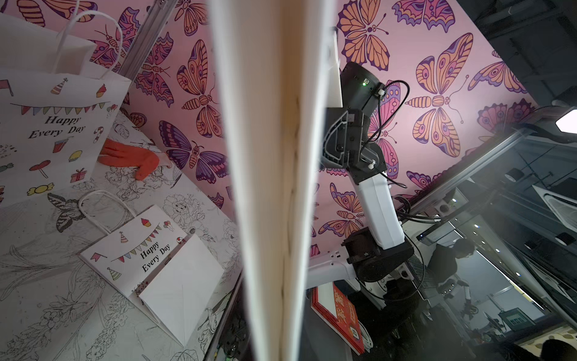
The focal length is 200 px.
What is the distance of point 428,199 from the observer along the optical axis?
68.7 cm

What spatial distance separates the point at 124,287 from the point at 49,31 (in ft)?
1.46

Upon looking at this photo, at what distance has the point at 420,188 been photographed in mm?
709

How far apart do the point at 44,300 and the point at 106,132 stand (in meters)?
0.31

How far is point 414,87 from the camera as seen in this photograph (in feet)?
2.05

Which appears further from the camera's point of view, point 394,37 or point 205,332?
point 394,37

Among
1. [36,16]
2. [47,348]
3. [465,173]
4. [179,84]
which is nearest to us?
[47,348]

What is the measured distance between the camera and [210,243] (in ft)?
2.09

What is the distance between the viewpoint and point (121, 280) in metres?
0.41

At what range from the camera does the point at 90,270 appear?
38.1cm

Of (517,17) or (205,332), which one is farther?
(517,17)

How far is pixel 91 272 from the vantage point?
38.2 cm

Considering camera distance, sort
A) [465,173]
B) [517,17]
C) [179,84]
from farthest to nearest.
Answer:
[517,17], [179,84], [465,173]

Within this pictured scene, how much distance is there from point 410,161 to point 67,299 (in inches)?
34.75

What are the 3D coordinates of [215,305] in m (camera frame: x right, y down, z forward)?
(-0.191, 0.301, 0.532)

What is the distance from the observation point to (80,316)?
334mm

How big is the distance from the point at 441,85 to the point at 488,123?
0.17 metres

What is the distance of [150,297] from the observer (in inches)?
16.19

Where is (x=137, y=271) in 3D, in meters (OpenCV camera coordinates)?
(-0.331, 0.186, 0.439)

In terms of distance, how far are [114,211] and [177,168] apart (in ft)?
0.89

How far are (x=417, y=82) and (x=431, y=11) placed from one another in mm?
166

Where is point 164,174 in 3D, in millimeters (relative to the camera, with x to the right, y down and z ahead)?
(-416, -18, 670)
